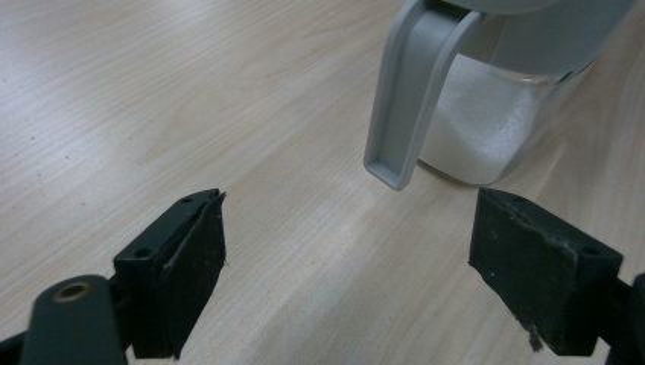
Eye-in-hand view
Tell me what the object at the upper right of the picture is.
It is a clear container with a grey handle and a grey upper part.
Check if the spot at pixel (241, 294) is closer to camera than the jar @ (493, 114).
yes
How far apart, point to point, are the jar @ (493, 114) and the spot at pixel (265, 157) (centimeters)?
14.4 centimeters
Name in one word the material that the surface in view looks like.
Wood
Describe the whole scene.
A clear container with a grey handle and grey upper part stands on a light wood-grain surface, partly cut off by the top edge of the view. Two dark gripper fingers reach in from the lower left and lower right, with nothing between them.
